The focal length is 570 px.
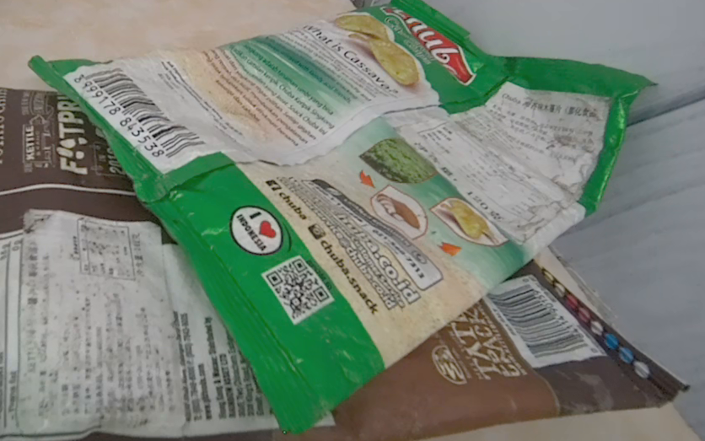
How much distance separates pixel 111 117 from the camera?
0.675ft

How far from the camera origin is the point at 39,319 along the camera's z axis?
0.509ft

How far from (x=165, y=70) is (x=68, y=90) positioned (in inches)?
2.30

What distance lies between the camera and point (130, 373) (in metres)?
0.162

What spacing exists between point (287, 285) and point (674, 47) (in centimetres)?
24.3

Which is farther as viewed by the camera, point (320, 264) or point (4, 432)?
point (320, 264)

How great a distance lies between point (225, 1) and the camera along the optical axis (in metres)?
0.360

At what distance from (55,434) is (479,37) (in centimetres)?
35.3

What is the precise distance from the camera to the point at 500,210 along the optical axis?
28.2cm

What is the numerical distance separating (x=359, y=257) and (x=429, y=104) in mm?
138

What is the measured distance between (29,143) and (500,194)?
0.211m

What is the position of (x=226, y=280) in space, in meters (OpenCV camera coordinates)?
(-0.041, 0.018, 0.181)

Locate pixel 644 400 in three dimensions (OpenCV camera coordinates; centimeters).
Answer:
(9.3, 5.5, 23.4)

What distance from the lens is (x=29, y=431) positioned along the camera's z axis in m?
0.144

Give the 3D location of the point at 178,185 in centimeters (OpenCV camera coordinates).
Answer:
(-6.2, -1.1, 19.6)

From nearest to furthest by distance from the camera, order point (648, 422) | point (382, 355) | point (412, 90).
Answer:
1. point (382, 355)
2. point (648, 422)
3. point (412, 90)

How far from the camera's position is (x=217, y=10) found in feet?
1.153

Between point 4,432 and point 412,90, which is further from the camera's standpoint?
point 412,90

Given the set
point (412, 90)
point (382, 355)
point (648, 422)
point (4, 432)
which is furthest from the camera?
point (412, 90)

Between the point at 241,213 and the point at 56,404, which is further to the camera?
the point at 241,213

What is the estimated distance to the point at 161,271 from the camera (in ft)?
0.619

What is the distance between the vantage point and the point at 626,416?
0.859ft

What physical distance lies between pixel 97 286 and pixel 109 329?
0.014 meters
